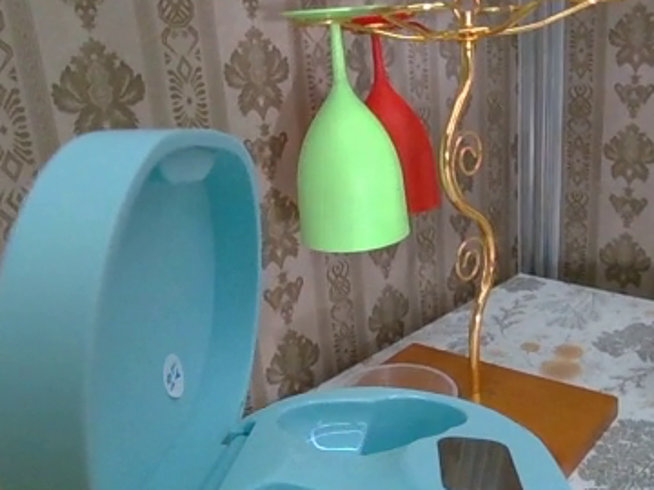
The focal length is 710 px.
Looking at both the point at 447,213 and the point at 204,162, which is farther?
the point at 447,213

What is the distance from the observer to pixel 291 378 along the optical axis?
2.237 feet

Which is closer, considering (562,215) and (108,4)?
(108,4)

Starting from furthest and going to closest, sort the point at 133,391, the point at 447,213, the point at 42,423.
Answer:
the point at 447,213
the point at 133,391
the point at 42,423

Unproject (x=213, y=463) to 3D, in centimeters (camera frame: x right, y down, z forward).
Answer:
(-1.3, 2.5, 8.0)

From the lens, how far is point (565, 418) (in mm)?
557

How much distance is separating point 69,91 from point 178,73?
0.09m

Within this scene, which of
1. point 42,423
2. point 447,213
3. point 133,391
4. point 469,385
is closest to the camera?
point 42,423

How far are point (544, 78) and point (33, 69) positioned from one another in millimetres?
618

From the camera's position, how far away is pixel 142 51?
1.736ft

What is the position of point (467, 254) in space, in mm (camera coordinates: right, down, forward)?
(172, 13, 857)

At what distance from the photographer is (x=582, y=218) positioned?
908 mm

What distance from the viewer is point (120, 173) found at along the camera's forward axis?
0.06m

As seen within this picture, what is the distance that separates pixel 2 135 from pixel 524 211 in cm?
65.9

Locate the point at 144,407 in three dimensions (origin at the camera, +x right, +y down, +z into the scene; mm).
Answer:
(-19, 17, 75)

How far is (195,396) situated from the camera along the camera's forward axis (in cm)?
9.1

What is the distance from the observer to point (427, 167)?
0.63 meters

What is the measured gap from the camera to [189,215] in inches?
3.48

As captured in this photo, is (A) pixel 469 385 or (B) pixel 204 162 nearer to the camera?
(B) pixel 204 162

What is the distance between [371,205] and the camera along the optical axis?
0.52 metres

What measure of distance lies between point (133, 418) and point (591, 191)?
35.21 inches

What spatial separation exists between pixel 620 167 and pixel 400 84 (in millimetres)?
319

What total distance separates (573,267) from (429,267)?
246mm
